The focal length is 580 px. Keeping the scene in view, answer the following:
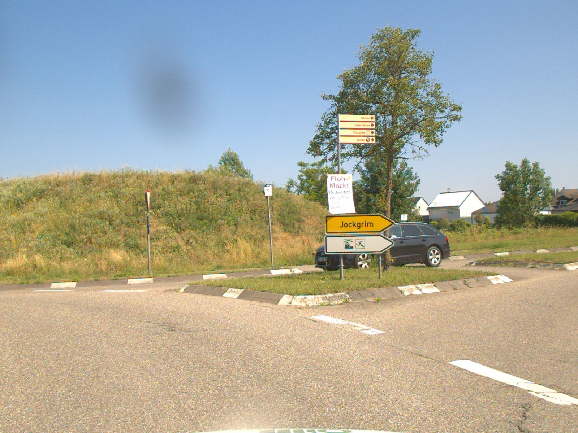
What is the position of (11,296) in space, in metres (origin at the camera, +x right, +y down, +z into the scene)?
(-6.92, 1.89, 14.38)

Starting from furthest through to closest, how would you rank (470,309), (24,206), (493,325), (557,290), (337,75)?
1. (24,206)
2. (337,75)
3. (557,290)
4. (470,309)
5. (493,325)

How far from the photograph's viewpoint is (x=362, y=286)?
1107cm

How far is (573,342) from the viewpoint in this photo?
23.0 ft

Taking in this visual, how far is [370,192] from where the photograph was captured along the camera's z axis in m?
44.0

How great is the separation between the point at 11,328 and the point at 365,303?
5607 mm

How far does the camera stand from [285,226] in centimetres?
2916

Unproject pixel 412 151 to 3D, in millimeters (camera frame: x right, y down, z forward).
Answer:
(2981, -1499, 14123)

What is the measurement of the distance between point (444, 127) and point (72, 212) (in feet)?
67.9

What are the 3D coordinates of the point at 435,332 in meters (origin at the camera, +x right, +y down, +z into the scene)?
(1.92, 1.45, 7.69)

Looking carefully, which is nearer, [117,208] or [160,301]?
[160,301]

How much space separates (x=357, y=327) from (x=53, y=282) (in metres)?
13.5

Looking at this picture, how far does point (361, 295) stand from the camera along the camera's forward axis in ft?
35.1

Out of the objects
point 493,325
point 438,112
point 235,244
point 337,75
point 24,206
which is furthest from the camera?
point 24,206

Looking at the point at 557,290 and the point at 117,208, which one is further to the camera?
the point at 117,208

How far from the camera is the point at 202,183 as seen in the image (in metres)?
30.6

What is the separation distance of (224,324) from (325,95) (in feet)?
26.3

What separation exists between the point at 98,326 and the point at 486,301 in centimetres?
646

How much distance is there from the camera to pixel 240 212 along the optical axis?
95.6ft

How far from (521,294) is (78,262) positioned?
732 inches

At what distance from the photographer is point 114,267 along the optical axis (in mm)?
23302

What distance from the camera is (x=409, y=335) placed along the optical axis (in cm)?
737

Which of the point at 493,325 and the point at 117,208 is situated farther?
the point at 117,208
